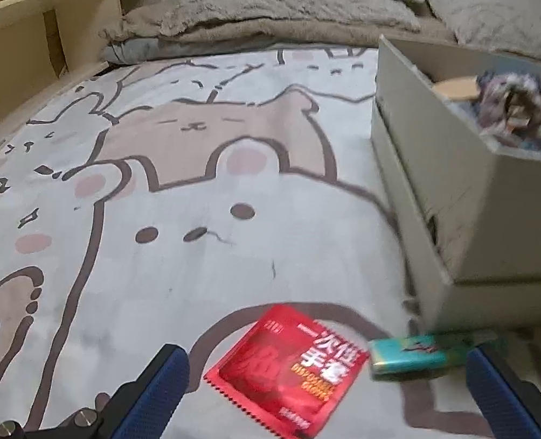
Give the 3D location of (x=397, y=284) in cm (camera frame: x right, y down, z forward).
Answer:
(7.9, 4.1, 19.5)

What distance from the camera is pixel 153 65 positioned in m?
0.695

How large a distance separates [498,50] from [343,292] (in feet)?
2.941

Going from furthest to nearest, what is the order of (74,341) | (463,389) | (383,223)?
1. (383,223)
2. (74,341)
3. (463,389)

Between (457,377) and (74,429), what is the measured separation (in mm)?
171

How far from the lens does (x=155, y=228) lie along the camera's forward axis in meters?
0.258

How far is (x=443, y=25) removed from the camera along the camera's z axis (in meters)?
0.727

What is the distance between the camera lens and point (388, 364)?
0.476ft

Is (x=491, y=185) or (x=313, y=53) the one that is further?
(x=313, y=53)

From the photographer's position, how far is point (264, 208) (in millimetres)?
267

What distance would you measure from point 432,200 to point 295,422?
0.132 meters

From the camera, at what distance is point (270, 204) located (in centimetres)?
27.1

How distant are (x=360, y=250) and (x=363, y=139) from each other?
0.591 feet

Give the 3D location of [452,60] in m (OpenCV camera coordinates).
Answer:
(0.184, -0.177, 0.285)

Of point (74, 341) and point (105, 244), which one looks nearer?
point (74, 341)

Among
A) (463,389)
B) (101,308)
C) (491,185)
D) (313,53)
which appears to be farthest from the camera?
(313,53)

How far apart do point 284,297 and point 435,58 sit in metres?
0.288

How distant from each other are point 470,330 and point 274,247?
0.139 m

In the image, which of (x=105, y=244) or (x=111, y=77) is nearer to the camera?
(x=105, y=244)

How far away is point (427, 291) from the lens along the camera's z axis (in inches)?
6.50

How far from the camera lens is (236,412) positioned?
0.139 meters

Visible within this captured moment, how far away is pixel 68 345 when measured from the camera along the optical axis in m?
0.170

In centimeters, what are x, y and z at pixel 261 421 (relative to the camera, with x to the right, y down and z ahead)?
(-0.8, 9.4, 13.5)
